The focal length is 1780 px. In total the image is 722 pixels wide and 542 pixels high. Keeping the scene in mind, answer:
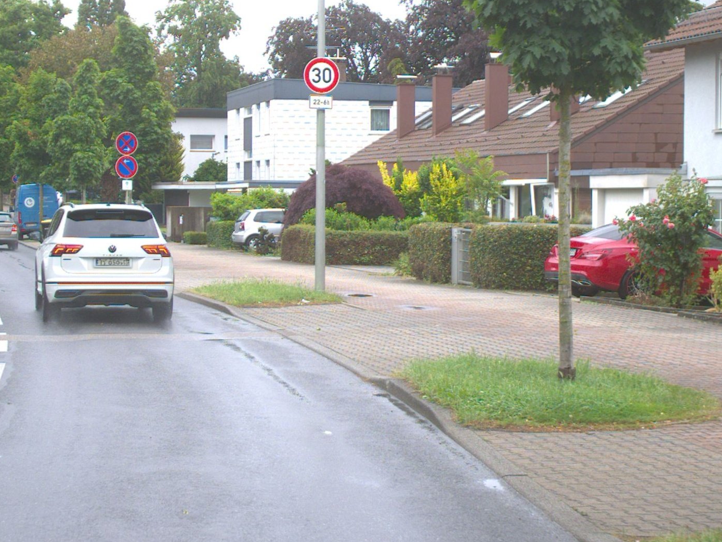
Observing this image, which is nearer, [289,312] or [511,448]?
[511,448]

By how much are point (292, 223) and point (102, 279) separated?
1366 inches

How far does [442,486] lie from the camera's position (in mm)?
10596

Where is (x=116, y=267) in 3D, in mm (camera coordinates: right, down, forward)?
(-3277, -46, 23772)

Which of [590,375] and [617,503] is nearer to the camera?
[617,503]

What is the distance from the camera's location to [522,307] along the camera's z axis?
26431 millimetres

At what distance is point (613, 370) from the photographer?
53.1ft

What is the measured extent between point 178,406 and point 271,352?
5.35m

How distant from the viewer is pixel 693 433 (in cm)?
1302

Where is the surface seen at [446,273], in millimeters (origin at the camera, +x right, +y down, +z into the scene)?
(1697, 57, 35420)

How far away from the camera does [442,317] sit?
24301 mm

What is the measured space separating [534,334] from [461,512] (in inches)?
475

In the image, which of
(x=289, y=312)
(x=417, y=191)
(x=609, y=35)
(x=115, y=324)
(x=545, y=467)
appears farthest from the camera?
(x=417, y=191)

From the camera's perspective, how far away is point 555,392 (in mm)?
14075

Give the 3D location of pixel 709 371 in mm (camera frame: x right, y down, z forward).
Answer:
(3313, 949, 17042)

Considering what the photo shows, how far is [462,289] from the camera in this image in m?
31.6

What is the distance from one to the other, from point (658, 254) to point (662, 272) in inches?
13.6

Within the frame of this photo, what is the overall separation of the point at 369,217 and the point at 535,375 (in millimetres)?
35178

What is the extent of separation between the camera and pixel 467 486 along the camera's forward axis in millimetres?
10561

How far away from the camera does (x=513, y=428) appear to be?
1278 centimetres

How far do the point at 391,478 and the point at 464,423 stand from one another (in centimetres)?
229

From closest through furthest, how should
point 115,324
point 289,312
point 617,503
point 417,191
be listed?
1. point 617,503
2. point 115,324
3. point 289,312
4. point 417,191

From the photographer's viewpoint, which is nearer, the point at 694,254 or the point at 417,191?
the point at 694,254
